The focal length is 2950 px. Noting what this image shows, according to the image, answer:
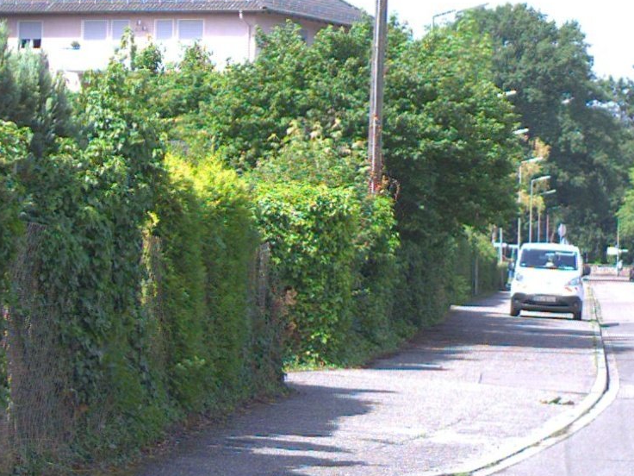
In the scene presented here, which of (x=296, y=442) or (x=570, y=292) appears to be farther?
(x=570, y=292)

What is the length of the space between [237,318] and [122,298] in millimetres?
7234

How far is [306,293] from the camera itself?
102 feet

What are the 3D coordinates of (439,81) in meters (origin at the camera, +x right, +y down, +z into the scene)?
(1.98, -2.49, 47.70)

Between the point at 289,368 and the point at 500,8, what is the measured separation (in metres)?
26.9

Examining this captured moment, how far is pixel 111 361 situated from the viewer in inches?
734

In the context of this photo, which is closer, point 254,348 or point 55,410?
point 55,410

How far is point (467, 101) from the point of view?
47.3m

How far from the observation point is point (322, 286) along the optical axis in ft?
120

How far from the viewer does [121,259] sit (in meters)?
18.5

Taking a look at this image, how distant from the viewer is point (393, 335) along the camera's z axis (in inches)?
1670

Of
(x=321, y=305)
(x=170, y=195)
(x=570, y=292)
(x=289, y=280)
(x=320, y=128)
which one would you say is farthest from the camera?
(x=570, y=292)

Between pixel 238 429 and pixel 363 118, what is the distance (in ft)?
72.4

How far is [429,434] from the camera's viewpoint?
25489 mm

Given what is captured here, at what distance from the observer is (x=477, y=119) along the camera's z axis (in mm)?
48149

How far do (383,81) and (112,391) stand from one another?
29745 mm

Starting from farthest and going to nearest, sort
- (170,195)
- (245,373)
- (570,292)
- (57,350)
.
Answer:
(570,292), (245,373), (170,195), (57,350)

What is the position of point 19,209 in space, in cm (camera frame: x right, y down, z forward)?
(-153, -15, 1520)

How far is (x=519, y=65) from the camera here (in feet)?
183

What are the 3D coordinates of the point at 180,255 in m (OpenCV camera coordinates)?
(-1.07, 0.14, 23.12)

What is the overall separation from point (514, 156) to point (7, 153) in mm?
33366

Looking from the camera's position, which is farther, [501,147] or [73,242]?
[501,147]

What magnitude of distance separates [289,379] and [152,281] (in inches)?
370
